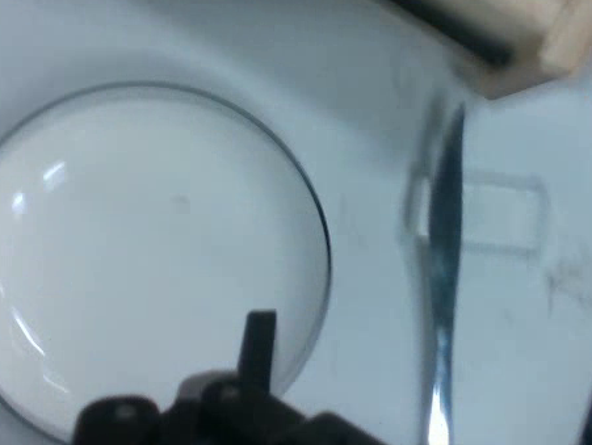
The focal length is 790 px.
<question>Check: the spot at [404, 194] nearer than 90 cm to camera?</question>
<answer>Yes</answer>
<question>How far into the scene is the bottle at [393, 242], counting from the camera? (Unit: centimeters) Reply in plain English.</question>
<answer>I can't tell, because I don't see any bottle.</answer>
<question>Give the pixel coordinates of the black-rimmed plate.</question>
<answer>[93, 259]</answer>
